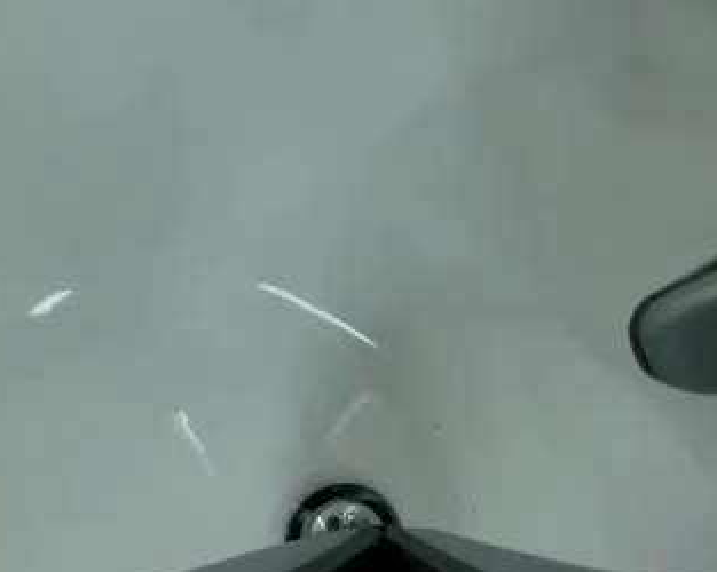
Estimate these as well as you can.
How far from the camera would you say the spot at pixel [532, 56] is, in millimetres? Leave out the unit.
170
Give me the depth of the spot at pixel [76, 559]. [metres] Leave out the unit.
0.115
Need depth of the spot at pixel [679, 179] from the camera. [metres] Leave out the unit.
0.160
